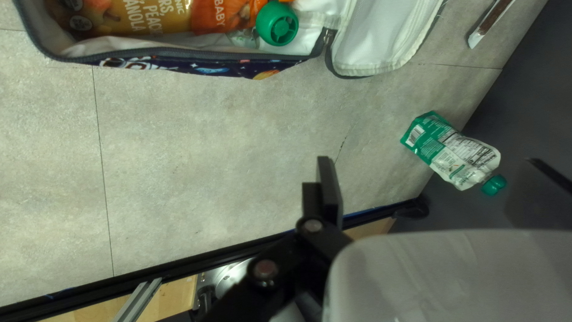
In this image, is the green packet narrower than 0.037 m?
No
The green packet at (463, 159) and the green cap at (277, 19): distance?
0.361 m
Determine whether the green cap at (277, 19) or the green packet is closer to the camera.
The green cap
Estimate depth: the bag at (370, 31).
0.320 m
